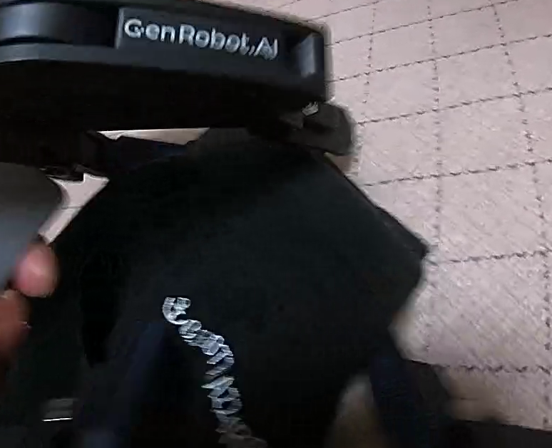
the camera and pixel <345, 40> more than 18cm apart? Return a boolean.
True
